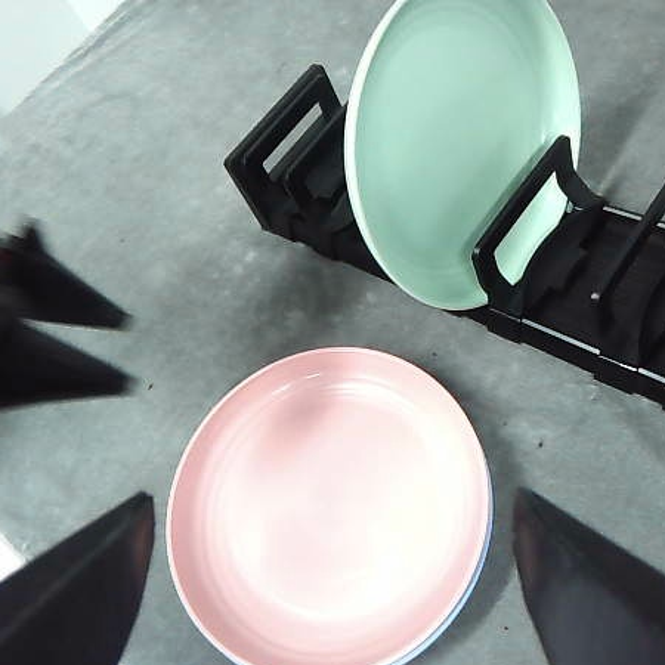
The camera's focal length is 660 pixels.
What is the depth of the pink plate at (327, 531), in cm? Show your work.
True span ≈ 19.8 cm
Edge pixels: (167, 517), (489, 517)
Span in pixels = 489 - 167 = 322 px
Distance = focal length * true span / span in pixels = 660 * 19.8 / 322 = 40.6 cm
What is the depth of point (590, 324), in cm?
41.8
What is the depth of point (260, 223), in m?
0.58
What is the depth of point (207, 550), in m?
0.42
